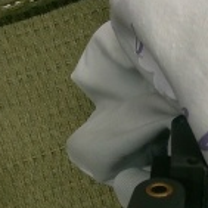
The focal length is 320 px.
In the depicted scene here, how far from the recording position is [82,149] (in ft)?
0.54

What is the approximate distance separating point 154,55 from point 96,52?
0.08 metres

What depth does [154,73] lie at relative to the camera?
0.11 meters

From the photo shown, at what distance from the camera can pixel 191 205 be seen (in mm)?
79

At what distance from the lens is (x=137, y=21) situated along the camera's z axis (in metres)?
0.10

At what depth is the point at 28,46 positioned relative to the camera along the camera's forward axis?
1.419 feet

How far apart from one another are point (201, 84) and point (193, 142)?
18 mm

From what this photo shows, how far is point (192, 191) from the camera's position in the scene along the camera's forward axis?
0.257ft

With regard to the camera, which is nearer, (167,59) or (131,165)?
(167,59)

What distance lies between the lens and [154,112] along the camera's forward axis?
13.5 cm

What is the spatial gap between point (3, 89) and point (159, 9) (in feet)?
1.20

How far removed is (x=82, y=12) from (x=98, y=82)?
27.5 centimetres

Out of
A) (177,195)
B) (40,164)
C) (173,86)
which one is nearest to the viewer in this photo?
(177,195)

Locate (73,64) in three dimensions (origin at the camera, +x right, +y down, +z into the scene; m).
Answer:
(-0.036, -0.049, 0.418)

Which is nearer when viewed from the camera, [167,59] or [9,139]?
[167,59]

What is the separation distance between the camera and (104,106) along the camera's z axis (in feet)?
0.56

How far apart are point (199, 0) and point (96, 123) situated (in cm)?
9.5

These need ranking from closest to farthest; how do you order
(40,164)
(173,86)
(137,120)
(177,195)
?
(177,195) → (173,86) → (137,120) → (40,164)

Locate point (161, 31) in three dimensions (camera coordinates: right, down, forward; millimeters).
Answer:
(17, -21, 93)

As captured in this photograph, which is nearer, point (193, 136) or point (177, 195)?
point (177, 195)

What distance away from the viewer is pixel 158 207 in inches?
2.56

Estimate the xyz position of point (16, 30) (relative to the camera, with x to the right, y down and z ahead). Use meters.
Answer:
(-0.105, -0.092, 0.438)
